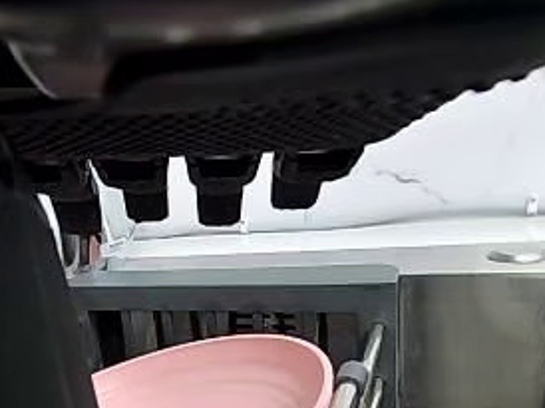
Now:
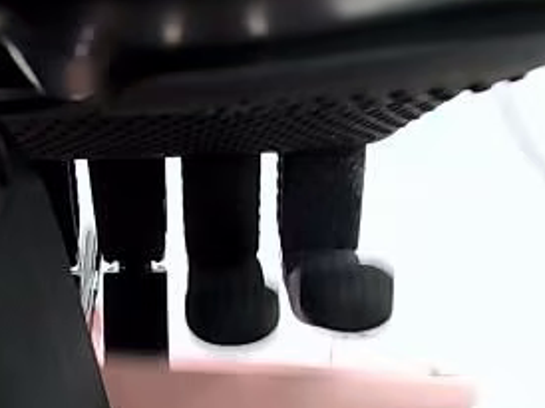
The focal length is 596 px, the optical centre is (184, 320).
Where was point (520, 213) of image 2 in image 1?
hidden
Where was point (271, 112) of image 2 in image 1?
on the gripper
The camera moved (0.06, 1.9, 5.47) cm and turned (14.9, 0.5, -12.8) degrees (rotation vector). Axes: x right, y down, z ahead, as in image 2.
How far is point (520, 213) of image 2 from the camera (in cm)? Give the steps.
Same point in image 1: hidden, so can't triangulate
Depth by eye ≈ 39.0 cm
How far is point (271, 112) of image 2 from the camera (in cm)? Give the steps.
Same point in image 1: it moves with the camera, so can't triangulate
Depth by eye ≈ 7.5 cm
